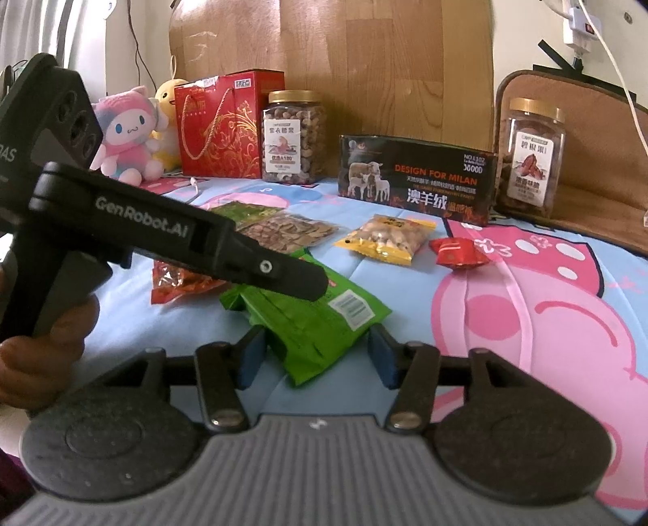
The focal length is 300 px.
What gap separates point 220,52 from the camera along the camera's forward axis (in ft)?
1.819

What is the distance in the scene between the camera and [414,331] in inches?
6.43

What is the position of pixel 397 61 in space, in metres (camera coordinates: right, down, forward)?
(0.143, -0.347, 0.431)

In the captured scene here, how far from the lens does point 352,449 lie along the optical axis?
0.048 metres

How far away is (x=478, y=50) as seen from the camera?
0.359 metres

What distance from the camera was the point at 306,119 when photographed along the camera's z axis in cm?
42.7

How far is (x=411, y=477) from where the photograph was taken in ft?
0.130

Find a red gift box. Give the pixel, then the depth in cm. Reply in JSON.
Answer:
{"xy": [223, 126], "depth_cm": 48.4}

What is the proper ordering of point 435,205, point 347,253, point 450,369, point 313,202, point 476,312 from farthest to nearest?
point 313,202 > point 435,205 > point 347,253 > point 476,312 > point 450,369

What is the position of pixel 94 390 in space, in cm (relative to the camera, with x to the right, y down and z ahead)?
(-5.4, 3.2, 5.4)

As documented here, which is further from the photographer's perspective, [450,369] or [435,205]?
[435,205]

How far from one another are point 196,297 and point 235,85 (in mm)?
405

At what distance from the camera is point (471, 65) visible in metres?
0.379

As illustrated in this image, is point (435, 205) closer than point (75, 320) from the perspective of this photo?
No

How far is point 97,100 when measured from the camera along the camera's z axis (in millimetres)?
616

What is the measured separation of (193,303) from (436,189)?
0.280 m

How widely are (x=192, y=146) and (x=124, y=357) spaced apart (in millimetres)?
491

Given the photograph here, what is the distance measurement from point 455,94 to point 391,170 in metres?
0.240
